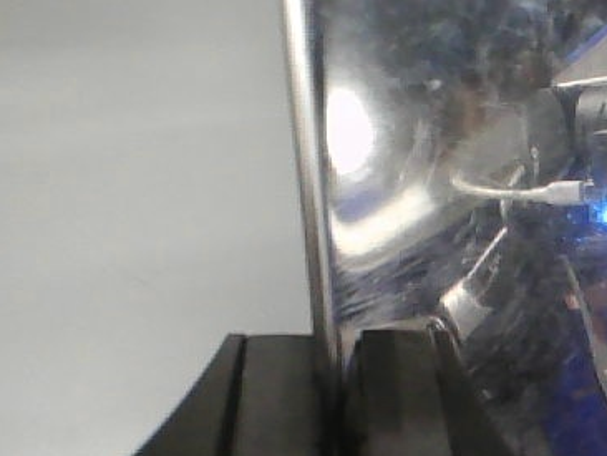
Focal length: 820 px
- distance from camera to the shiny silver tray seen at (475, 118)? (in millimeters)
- I'd estimate 172 millimeters.
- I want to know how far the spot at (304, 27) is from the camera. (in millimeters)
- Around 131 millimeters.
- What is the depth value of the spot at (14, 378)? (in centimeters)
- That's 134.3 centimeters.
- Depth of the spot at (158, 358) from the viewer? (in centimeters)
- I'd estimate 139.5 centimeters.
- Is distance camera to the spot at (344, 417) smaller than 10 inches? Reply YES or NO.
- YES
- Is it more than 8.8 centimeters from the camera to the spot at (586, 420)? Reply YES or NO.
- YES
